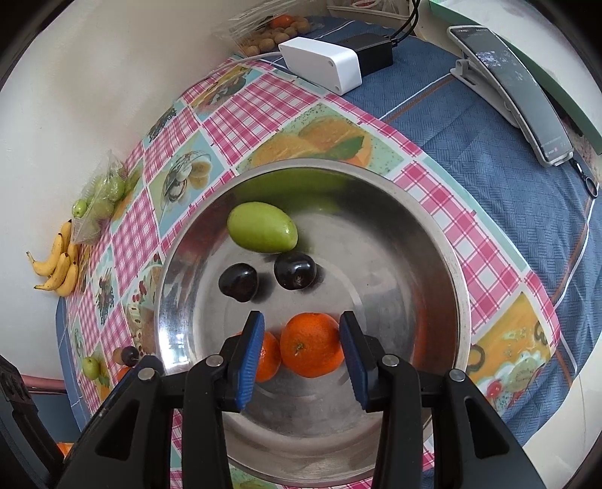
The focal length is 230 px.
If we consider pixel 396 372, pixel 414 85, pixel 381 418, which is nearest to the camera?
pixel 396 372

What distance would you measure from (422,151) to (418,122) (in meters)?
0.035

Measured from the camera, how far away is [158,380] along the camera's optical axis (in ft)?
0.203

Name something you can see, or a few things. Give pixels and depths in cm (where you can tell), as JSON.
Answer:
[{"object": "black adapter", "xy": [369, 53]}, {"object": "green mango-shaped fruit", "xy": [263, 231], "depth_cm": 14.9}, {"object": "stand", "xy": [481, 83]}, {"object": "steel bowl", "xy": [465, 312], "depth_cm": 9.2}, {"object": "white box", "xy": [320, 64], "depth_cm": 16.9}]

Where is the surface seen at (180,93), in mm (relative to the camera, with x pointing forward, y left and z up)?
(330, 243, 335)

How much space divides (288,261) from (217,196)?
8.1cm

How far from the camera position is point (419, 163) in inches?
5.83

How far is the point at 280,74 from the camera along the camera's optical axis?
23.3 centimetres

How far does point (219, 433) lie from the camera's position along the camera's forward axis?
0.046 meters

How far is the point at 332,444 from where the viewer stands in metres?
0.121

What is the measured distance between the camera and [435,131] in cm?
14.8

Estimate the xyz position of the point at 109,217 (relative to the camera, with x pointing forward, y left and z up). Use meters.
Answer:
(0.315, 0.354, 0.075)

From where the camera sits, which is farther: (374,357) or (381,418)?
(381,418)

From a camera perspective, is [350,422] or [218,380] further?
[350,422]

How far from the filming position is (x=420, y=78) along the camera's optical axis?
163 mm

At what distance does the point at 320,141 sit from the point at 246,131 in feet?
0.315

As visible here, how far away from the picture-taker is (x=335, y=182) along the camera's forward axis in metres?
0.144

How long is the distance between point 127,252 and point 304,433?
1.045 ft
